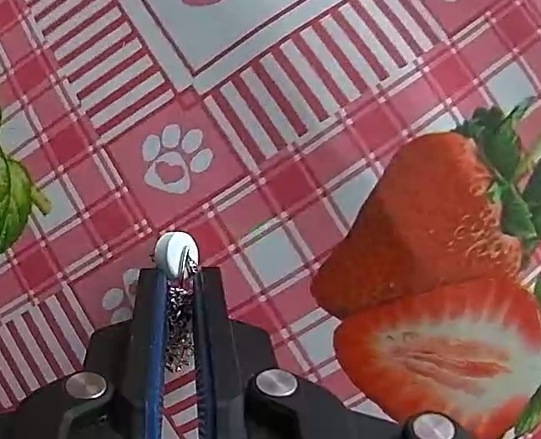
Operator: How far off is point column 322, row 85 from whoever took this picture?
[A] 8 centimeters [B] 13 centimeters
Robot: [B] 13 centimeters
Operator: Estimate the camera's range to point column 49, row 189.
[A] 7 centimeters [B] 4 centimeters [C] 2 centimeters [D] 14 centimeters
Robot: [D] 14 centimeters
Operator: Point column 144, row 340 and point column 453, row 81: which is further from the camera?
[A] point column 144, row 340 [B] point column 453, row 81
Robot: [B] point column 453, row 81
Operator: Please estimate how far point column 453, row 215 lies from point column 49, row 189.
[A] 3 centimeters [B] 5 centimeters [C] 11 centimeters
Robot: [C] 11 centimeters
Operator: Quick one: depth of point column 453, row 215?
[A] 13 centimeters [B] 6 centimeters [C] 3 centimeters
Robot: [A] 13 centimeters
